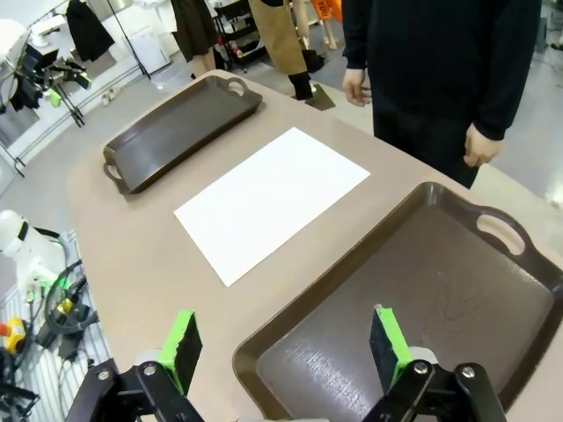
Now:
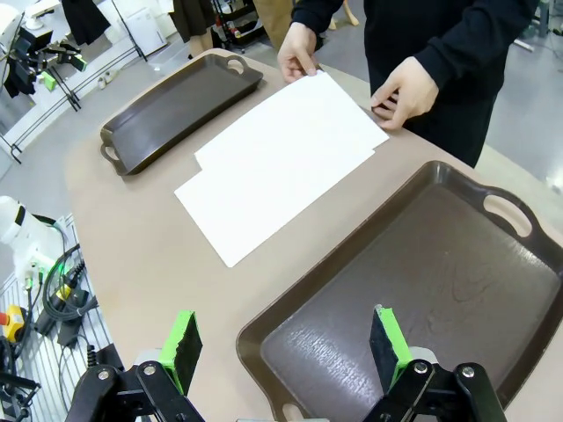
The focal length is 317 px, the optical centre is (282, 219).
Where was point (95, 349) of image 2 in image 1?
[95, 363]
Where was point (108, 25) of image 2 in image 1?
[112, 42]
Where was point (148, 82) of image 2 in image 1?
[151, 100]
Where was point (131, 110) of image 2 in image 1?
[134, 129]
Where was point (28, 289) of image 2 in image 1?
[30, 302]
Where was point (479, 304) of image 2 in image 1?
[472, 322]
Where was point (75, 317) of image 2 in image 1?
[76, 331]
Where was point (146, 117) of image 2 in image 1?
[148, 137]
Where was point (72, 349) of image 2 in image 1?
[72, 362]
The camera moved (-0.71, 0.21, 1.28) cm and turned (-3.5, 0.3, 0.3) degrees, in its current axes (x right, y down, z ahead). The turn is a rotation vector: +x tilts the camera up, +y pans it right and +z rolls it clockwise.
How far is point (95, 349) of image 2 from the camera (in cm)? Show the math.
In image 1: (95, 363)
Lens distortion: too large to triangulate
Depth by eye ≈ 57.9 cm
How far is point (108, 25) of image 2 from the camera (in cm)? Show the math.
In image 1: (112, 42)
Lens distortion: too large to triangulate
Depth by eye ≈ 297.4 cm
